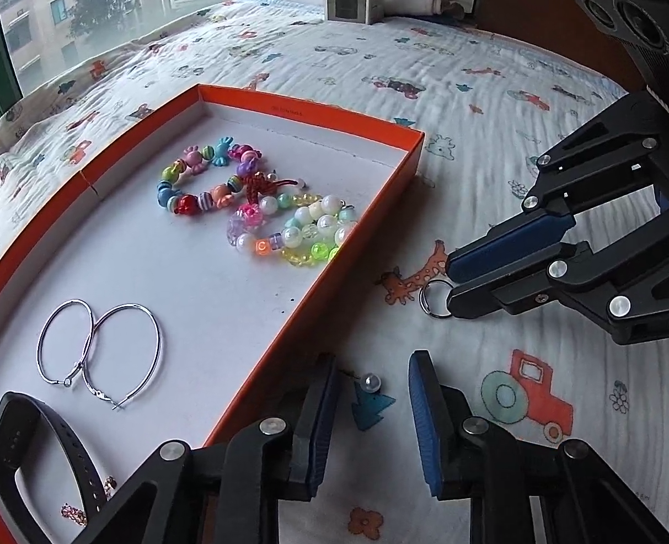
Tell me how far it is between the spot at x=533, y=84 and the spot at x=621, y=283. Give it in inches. About 13.2 in.
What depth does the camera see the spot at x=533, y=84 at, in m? About 0.294 m.
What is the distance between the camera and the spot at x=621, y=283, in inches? About 3.1 in.
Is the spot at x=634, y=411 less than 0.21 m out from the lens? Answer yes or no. Yes.
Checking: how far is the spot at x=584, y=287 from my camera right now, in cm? About 8.7 cm.
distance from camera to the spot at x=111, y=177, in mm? About 198 mm.
